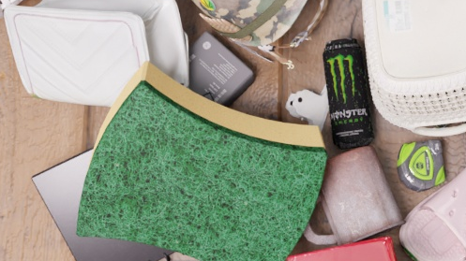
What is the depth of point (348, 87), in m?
1.068
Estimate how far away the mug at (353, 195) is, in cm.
105.2
